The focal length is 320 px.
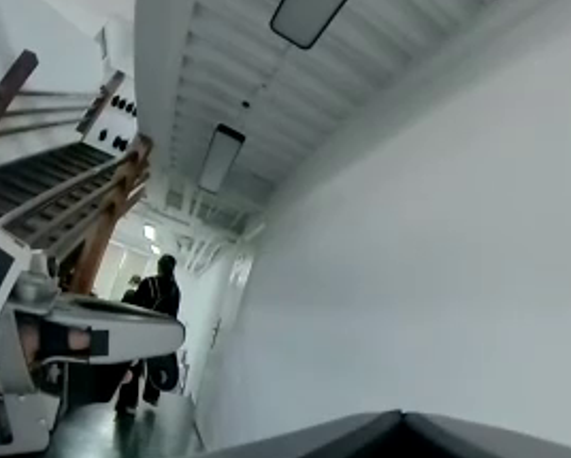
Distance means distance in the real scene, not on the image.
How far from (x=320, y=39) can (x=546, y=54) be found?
1.233 metres

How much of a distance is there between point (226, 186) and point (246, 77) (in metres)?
1.572

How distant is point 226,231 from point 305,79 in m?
2.937

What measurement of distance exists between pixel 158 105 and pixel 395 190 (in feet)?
7.007

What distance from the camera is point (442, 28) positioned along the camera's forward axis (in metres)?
1.259

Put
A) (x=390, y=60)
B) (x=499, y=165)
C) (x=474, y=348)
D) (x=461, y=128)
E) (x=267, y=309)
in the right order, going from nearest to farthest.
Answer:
(x=474, y=348), (x=499, y=165), (x=461, y=128), (x=390, y=60), (x=267, y=309)

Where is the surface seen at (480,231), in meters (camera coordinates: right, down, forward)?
(0.463, 0.000, 0.674)

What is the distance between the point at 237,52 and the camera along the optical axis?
1.938 metres

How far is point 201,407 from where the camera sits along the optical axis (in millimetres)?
3215

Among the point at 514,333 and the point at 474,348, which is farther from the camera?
the point at 474,348

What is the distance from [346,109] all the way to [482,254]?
1660 millimetres

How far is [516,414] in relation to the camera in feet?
1.370

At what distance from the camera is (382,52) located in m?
1.542

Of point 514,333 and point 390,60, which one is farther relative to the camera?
point 390,60

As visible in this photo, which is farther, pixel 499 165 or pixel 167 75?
pixel 167 75

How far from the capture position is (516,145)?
0.650 m

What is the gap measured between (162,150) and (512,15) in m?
3.147

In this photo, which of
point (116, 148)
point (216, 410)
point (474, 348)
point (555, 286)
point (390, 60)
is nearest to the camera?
point (555, 286)

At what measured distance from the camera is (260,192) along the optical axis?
3587 mm

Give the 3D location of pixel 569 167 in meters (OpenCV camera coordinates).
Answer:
(0.568, -0.144, 0.482)

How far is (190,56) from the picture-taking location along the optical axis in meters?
2.099

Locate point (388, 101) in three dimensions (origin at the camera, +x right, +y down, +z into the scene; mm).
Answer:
(503, -679, 1562)

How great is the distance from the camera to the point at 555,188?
50.5 centimetres
